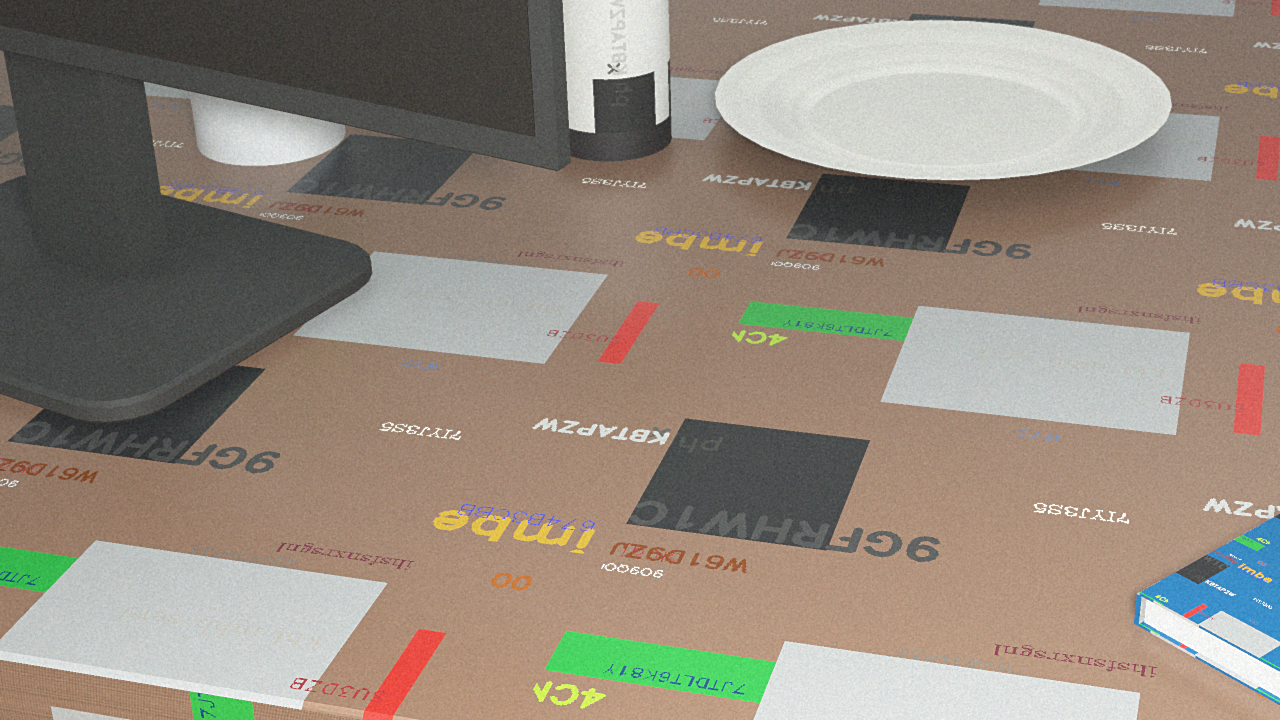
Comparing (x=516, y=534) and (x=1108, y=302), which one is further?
(x=1108, y=302)

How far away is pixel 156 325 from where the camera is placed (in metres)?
0.854

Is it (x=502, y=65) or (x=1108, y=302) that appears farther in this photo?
(x=1108, y=302)

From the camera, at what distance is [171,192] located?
1005mm

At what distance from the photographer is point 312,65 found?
767mm

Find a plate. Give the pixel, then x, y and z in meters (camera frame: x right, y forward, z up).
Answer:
(943, 100), at (0.158, 1.071, 0.135)

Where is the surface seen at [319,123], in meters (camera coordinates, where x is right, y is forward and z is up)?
(-0.161, 1.037, 0.119)

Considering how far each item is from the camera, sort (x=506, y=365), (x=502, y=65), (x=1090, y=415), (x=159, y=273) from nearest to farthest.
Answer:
(x=502, y=65)
(x=1090, y=415)
(x=506, y=365)
(x=159, y=273)

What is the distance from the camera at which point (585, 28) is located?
99.2cm

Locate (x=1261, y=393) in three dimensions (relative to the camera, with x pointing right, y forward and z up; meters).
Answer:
(0.239, 0.793, -0.013)

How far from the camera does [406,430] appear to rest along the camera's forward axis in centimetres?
78.9

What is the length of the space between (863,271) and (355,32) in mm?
265

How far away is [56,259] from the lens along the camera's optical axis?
0.915 m

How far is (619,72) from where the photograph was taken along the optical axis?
1.001m

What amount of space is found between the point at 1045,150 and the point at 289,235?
366 millimetres

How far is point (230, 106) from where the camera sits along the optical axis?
1019 mm

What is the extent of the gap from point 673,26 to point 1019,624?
24.27 inches

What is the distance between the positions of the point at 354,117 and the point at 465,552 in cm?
17.3
